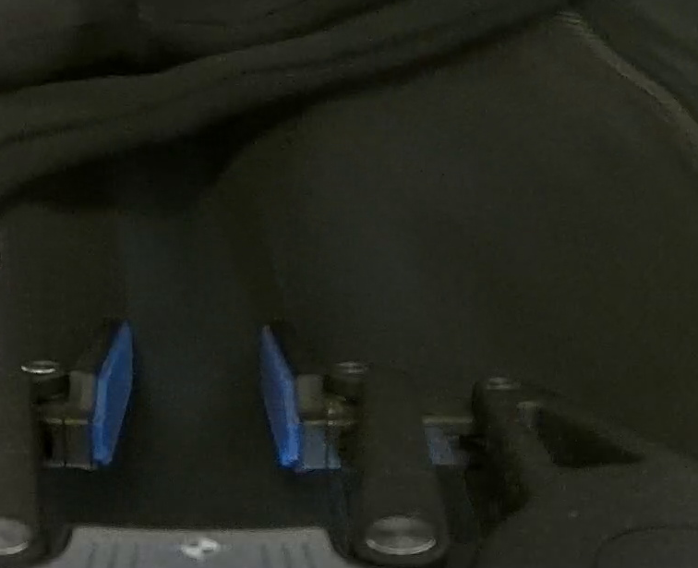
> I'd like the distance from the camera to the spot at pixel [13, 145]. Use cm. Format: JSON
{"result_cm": 14.9}
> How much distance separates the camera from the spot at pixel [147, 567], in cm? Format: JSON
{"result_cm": 5.7}
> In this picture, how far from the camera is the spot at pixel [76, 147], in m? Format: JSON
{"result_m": 0.151}
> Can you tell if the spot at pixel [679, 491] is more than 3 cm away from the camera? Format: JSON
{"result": true}
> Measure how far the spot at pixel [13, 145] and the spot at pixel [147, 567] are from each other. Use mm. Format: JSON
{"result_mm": 126}
